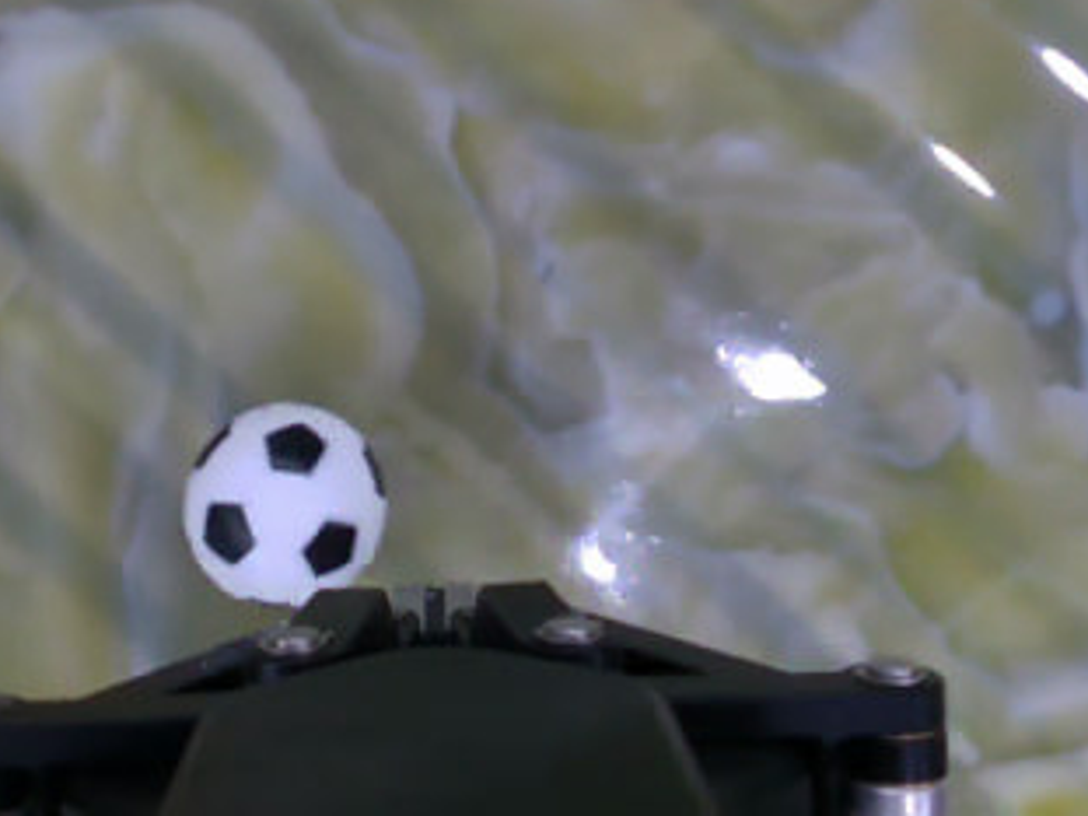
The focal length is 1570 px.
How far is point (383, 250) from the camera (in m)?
0.298
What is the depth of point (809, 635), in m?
0.307
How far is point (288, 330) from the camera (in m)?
0.298
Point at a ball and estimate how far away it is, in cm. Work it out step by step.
Location: (285, 478)
Edge pixels: (187, 504), (386, 504)
Span in the image = 386 - 187 = 199 px
Actual span ≈ 3.5 cm
Distance from the camera = focal length × actual span / span in the image = 1570 × 3.5 / 199 = 27.6 cm
